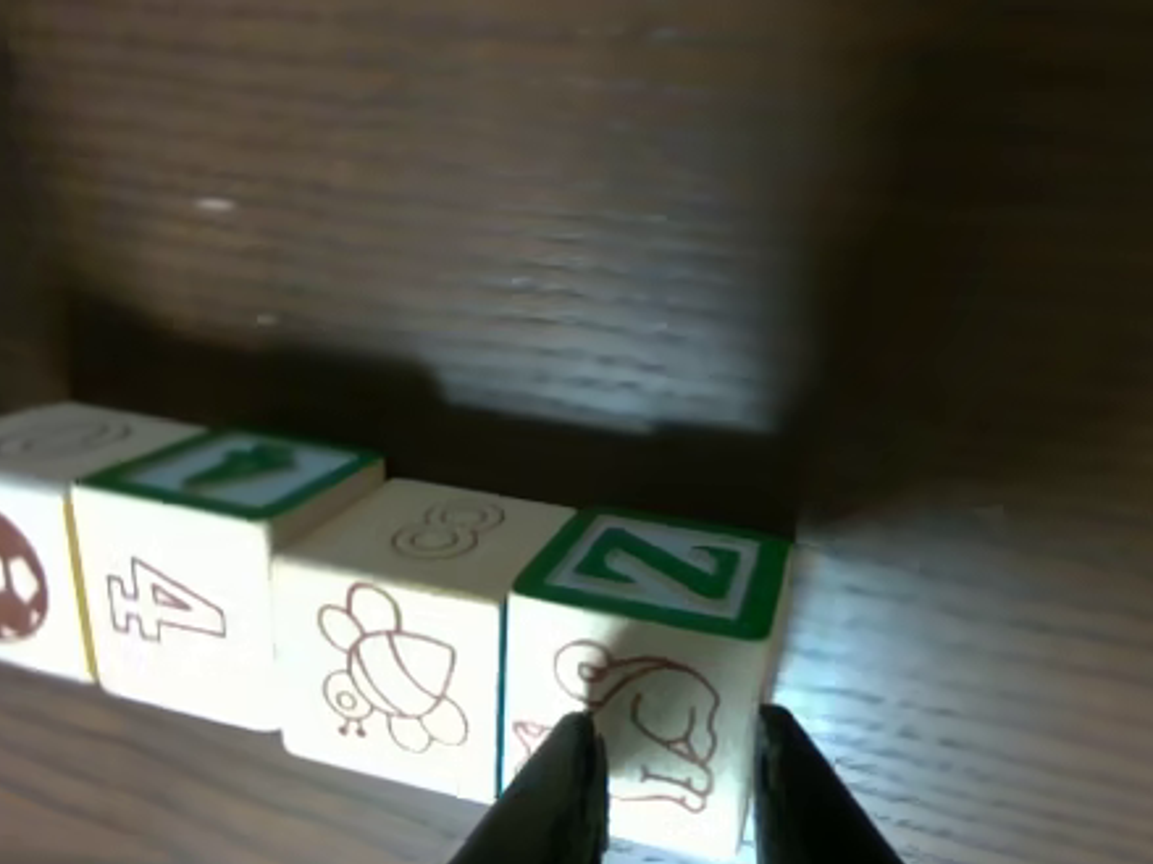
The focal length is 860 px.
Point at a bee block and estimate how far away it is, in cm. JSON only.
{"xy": [190, 510], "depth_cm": 10.1}
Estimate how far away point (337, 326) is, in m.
0.12
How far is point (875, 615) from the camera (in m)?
0.12
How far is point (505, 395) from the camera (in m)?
0.12
